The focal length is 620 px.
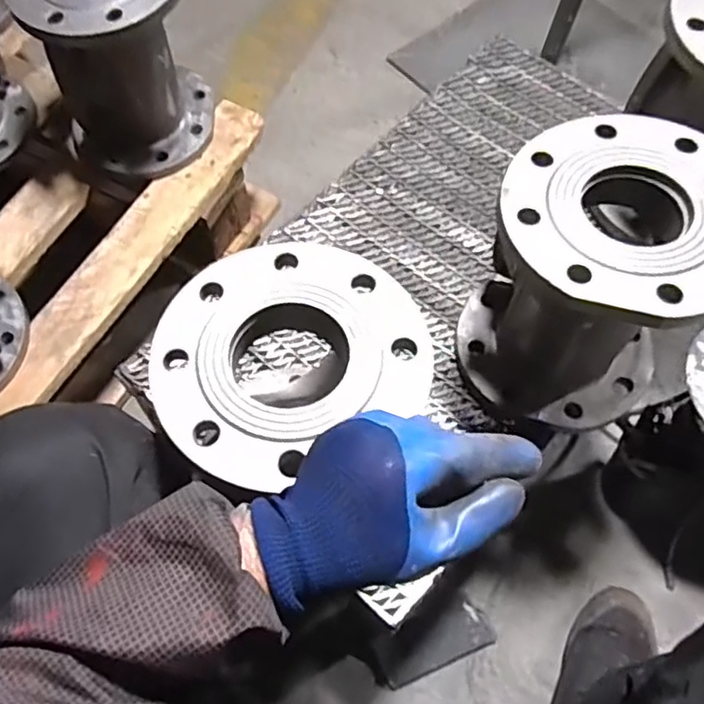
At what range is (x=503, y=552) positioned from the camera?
0.798 metres

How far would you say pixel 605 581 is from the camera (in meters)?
0.794

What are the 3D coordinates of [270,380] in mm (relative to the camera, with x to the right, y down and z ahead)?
(-89, 31, 654)

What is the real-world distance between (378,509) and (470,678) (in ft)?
1.755

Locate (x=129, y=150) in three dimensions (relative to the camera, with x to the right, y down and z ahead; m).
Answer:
(-0.293, -0.263, 0.800)

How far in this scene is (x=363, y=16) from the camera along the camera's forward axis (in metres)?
1.185

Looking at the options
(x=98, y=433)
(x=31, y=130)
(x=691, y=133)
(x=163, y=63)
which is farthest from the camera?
(x=31, y=130)

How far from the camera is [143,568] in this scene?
306 millimetres

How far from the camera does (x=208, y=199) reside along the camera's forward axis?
809 millimetres

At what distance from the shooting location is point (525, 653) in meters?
0.743

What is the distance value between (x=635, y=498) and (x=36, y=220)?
84.7cm

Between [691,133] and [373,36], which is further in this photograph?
[373,36]

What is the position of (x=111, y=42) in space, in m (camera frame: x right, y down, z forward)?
(-0.251, -0.320, 0.638)

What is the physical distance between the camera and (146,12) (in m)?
0.631

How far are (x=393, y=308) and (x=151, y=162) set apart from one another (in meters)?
0.514

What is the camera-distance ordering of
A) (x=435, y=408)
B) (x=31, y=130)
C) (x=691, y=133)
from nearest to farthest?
1. (x=691, y=133)
2. (x=435, y=408)
3. (x=31, y=130)

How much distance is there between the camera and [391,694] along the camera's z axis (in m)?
0.719

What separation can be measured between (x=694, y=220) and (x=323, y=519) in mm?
371

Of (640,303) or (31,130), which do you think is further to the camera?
(31,130)

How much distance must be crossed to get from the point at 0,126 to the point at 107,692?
0.815m

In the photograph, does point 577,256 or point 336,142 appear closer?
point 577,256

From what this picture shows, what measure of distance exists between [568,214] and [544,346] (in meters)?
0.152

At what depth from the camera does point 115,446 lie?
393 mm
